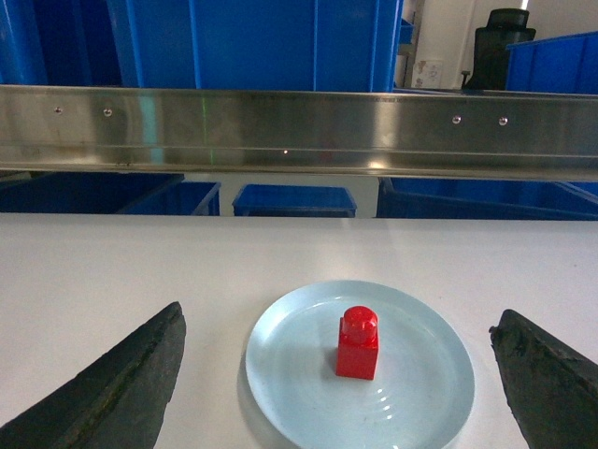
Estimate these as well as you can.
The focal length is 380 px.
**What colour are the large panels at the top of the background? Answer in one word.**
Blue

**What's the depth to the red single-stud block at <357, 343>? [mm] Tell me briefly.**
Around 291mm.

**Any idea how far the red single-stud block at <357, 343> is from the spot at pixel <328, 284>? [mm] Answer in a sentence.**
It comes to 100mm.

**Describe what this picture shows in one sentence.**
A small red block sits on a round plate on a white table, with dark gripper fingers on either side and a metal bar and blue panels behind.

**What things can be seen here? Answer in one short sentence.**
There is a table, a plate with a small block on it, two gripper fingers, a metal bar and some panels in the background.

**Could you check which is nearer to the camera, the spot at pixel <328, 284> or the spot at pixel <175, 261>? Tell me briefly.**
Looks like the spot at pixel <328, 284>.

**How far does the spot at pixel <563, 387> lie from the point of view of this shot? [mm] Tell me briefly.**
75mm from the camera.

